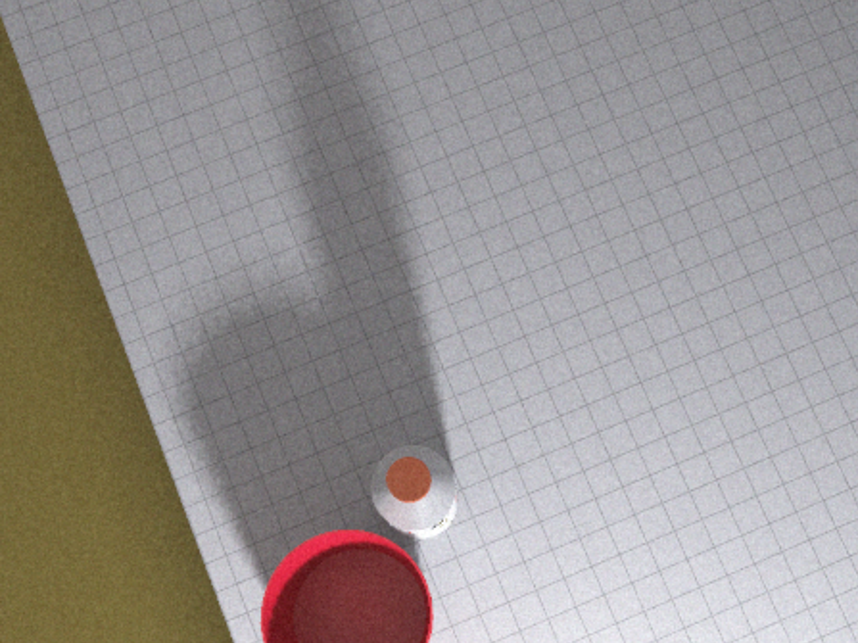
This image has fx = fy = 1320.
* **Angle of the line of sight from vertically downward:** 13°
